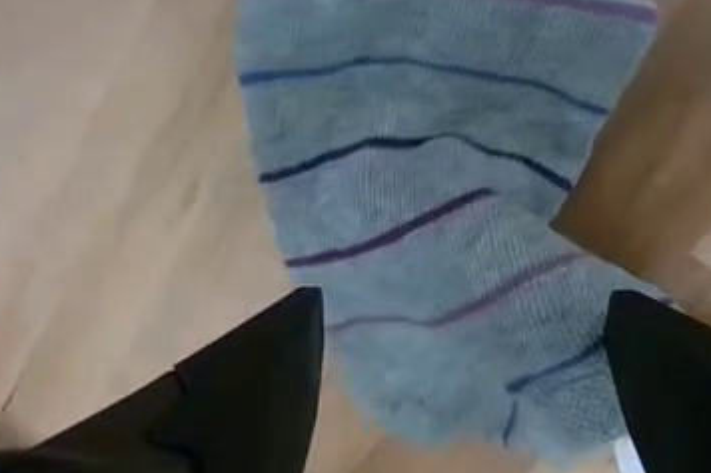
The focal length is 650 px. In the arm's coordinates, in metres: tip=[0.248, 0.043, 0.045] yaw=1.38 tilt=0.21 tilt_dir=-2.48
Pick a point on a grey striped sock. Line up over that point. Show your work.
Grey striped sock: pixel (432, 194)
Spot straight below the gripper: (472, 300)
Error right in the image ≈ -0.009 m
Error up in the image ≈ 0.019 m
Image right, in the arm's axes = (cos(yaw), sin(yaw)) = (cos(1.38), sin(1.38)) = (0.190, 0.982)
Image up, in the arm's axes = (-sin(yaw), cos(yaw)) = (-0.982, 0.190)
Move = error right · image right + error up · image up = -0.009 · (0.190, 0.982) + 0.019 · (-0.982, 0.190) = (-0.020, -0.005) m
Target = tip + move = (0.248, 0.043) + (-0.020, -0.005) = (0.228, 0.038) m
Distance to move = √((-0.020)² + (-0.005)²) = 0.021 m
Lined up to begin with (within 0.02 m)? 0.021 ≥ 0.02, so no
